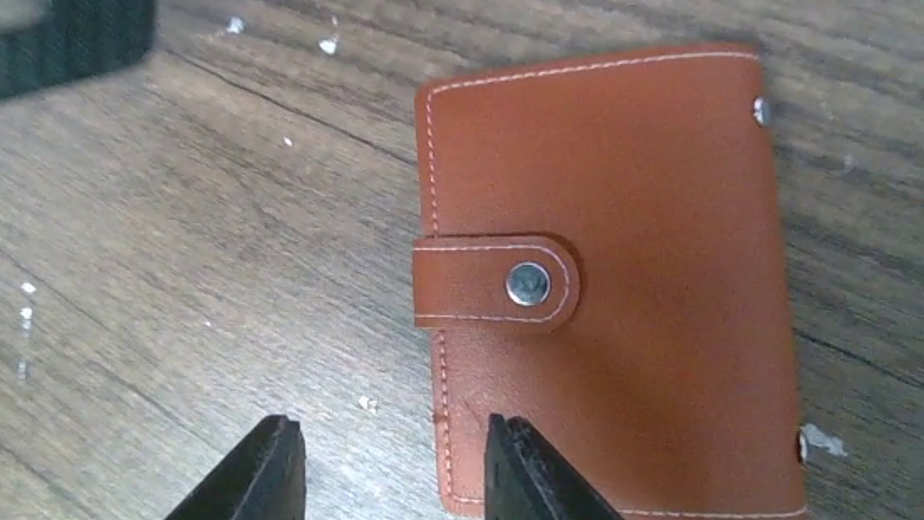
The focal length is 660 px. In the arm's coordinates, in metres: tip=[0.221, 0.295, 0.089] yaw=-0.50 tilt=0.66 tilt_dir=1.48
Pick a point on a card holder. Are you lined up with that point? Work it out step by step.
Card holder: at (601, 301)
Where the gripper would land, going straight down: (470, 409)
Error right in the image ≈ 0.030 m
Error up in the image ≈ 0.024 m
Image right, in the arm's axes = (cos(yaw), sin(yaw)) = (cos(-0.50), sin(-0.50)) = (0.878, -0.479)
Image up, in the arm's axes = (-sin(yaw), cos(yaw)) = (0.479, 0.878)
Move = error right × image right + error up × image up = 0.030 × (0.878, -0.479) + 0.024 × (0.479, 0.878) = (0.038, 0.007) m
New position = tip + move = (0.221, 0.295) + (0.038, 0.007) = (0.259, 0.302) m
Distance to move = √(0.038² + 0.007²) = 0.039 m
Lined up (within 0.02 m)? 0.039 ≥ 0.02, so no
